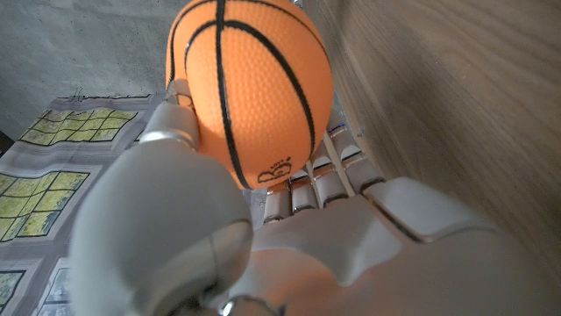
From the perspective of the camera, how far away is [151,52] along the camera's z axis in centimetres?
79.8

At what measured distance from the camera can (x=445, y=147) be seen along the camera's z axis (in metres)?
0.179

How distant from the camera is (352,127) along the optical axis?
33.8cm

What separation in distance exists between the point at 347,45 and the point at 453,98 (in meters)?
0.244

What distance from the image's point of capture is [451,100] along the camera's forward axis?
17.4 centimetres

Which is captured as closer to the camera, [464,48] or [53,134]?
[464,48]

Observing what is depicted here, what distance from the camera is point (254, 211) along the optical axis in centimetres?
52.2

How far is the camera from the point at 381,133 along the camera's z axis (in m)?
0.264

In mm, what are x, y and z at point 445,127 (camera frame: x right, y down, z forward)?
(155, -30, 179)

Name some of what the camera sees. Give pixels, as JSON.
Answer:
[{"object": "ball", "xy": [250, 83]}]

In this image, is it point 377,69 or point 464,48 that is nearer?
point 464,48

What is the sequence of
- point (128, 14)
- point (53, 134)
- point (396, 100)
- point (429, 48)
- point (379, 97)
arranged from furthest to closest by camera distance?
1. point (128, 14)
2. point (53, 134)
3. point (379, 97)
4. point (396, 100)
5. point (429, 48)

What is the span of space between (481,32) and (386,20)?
136 millimetres

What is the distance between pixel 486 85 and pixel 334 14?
0.369 metres

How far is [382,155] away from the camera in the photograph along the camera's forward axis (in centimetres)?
26.2

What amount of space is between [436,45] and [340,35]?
0.242 m

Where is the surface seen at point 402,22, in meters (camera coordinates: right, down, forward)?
(0.150, -0.154, 0.232)

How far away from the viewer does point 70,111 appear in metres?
0.706
